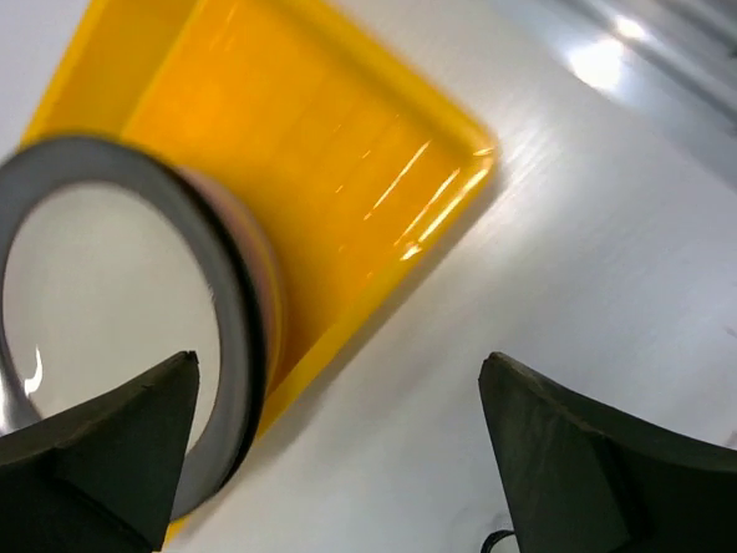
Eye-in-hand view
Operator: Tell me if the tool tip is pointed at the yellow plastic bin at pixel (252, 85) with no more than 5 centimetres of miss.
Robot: No
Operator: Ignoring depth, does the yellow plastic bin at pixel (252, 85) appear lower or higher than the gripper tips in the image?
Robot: Higher
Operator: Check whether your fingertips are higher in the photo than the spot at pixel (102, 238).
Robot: No
